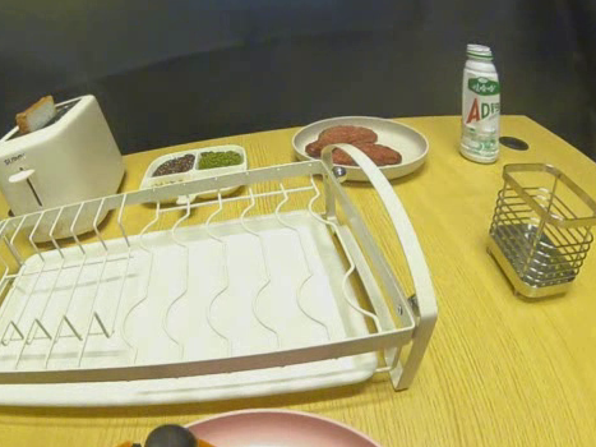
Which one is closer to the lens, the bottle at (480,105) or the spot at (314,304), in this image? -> The spot at (314,304).
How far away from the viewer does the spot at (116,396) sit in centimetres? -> 25.4 cm.
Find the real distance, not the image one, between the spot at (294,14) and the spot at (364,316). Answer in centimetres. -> 61.1 cm.
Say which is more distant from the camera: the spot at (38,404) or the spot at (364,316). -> The spot at (364,316).
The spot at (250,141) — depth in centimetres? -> 71.8 cm.
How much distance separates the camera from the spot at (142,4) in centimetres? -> 60.3 cm.
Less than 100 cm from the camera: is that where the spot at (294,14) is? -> Yes.
